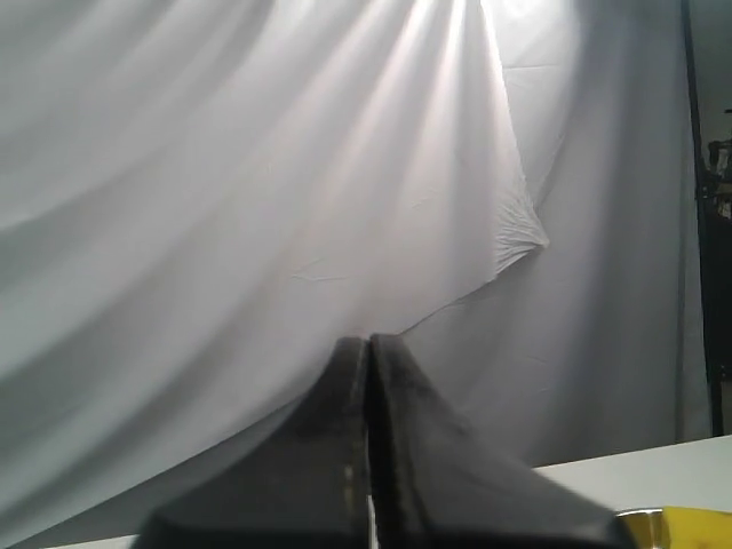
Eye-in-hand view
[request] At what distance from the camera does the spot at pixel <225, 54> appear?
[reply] 1.075 m
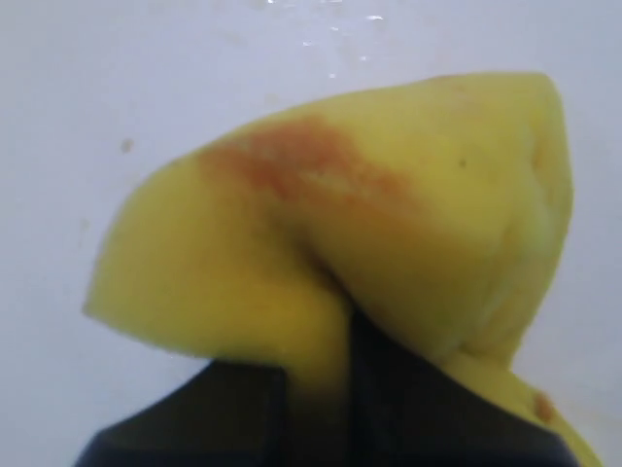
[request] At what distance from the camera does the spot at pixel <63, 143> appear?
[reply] 0.174 m
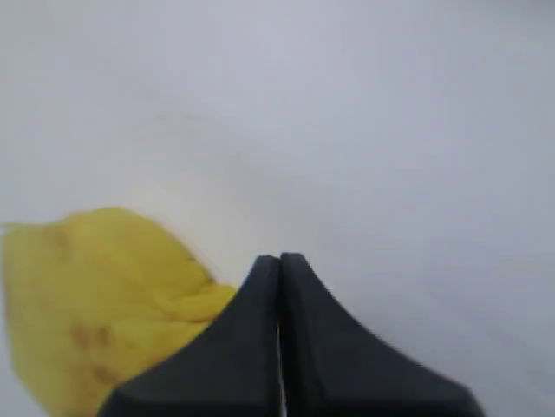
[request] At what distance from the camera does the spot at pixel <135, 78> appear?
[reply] 0.206 m
